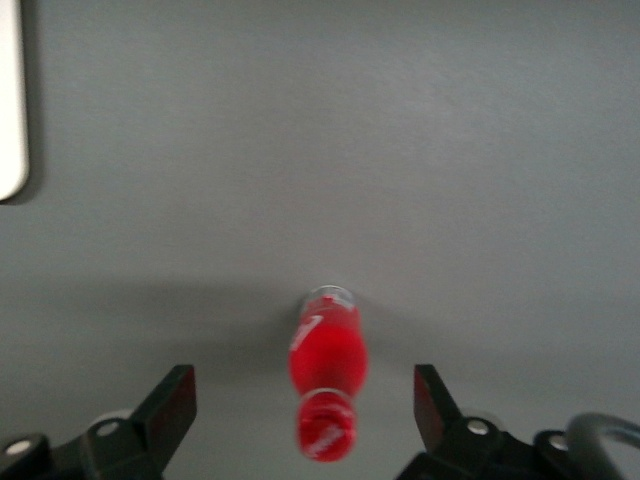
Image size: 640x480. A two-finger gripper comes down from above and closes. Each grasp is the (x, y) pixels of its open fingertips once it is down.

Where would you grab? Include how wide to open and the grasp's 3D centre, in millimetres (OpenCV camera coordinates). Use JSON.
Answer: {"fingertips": [[279, 388], [373, 388]], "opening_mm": 49, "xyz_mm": [1, 78, 203]}

